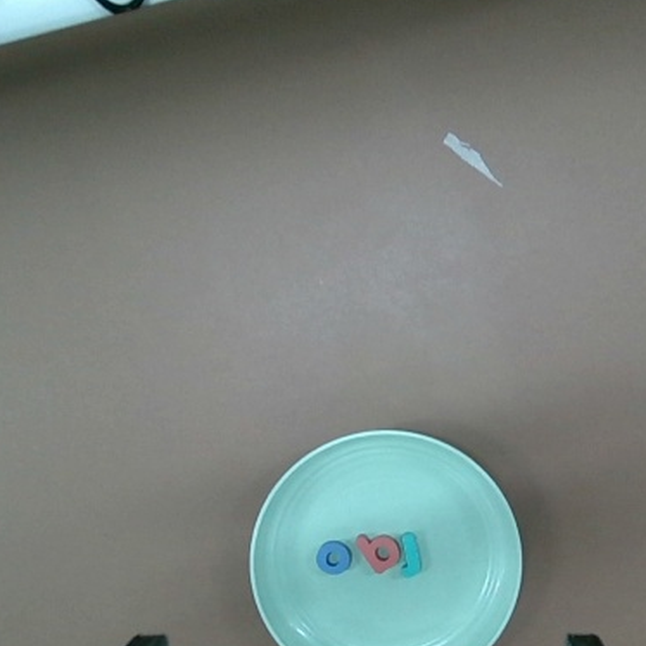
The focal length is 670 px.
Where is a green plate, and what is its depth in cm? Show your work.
Position in the image: (399, 629)
Edge pixels: (251, 562), (520, 562)
Apparent size = 520 - 251 = 269 px
Real size ~ 19.8 cm
Distance = focal length * real size / apparent size = 670 * 19.8 / 269 = 49.3 cm
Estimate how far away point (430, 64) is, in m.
0.49
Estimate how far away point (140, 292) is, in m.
0.50
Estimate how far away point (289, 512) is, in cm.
50.5
